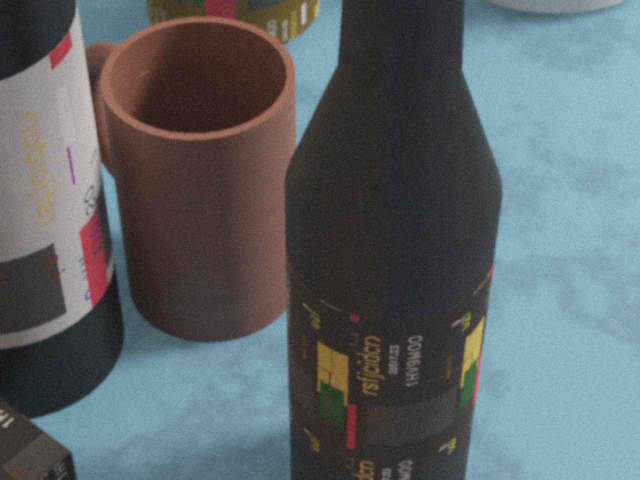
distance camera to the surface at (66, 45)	0.41 meters
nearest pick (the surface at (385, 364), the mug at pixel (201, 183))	the surface at (385, 364)
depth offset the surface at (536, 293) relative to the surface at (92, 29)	-0.12 meters
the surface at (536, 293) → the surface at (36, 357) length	0.19 meters
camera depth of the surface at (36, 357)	0.48 meters
